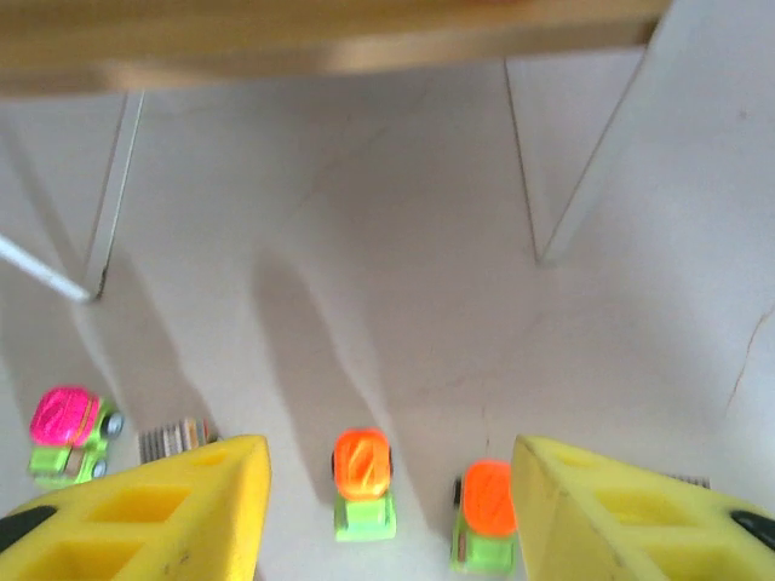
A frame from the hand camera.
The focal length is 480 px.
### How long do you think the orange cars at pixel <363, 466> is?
5.4 cm

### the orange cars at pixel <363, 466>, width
2.5 cm

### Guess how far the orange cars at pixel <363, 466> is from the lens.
21.2 cm

